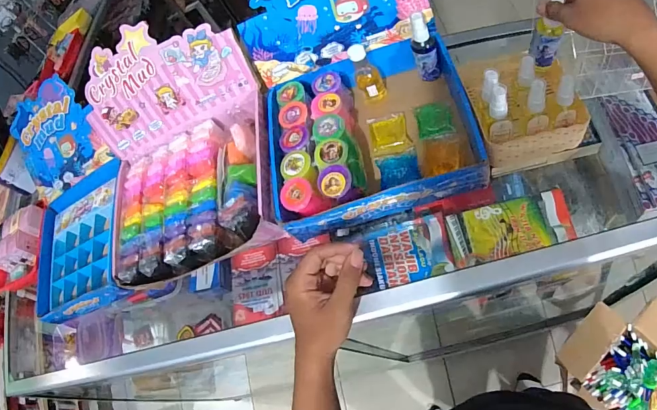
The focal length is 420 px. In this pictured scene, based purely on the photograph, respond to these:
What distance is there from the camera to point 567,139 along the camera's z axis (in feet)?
1.391

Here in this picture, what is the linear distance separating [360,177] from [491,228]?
269mm

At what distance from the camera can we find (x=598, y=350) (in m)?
0.704

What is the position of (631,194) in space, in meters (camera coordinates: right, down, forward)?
(0.487, -0.035, 0.544)

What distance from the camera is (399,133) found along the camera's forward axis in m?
0.529

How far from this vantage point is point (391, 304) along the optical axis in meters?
0.460

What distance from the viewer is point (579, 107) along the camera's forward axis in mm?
414

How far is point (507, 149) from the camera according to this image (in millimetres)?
436

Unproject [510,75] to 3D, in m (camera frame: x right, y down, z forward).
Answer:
(0.214, -0.168, 0.459)

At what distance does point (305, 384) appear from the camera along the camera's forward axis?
0.417 m

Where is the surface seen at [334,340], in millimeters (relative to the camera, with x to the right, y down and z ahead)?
(3, 139, 410)

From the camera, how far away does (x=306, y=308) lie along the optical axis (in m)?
0.411

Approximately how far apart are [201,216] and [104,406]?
1894 millimetres

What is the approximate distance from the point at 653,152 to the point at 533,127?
29.3 cm

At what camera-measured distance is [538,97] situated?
1.310ft
